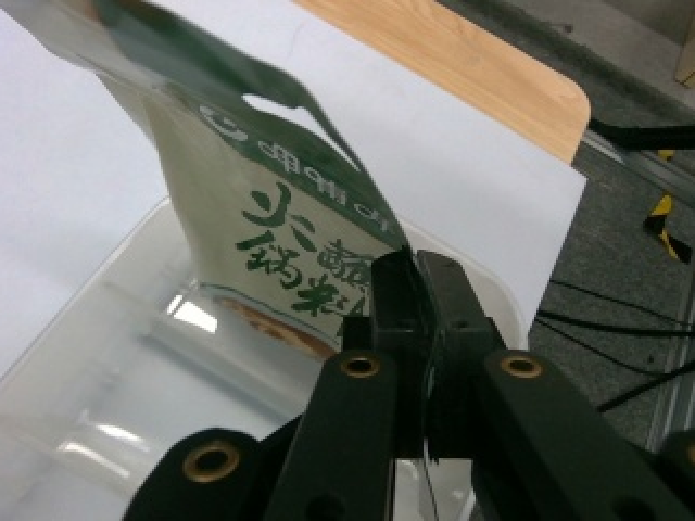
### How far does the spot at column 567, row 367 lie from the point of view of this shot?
91.6cm.

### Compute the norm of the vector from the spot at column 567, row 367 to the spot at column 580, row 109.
About 71.8cm apart.

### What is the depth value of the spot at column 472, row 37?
It's about 34.3cm away.

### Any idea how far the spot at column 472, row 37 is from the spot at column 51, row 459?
It's about 35.7cm.

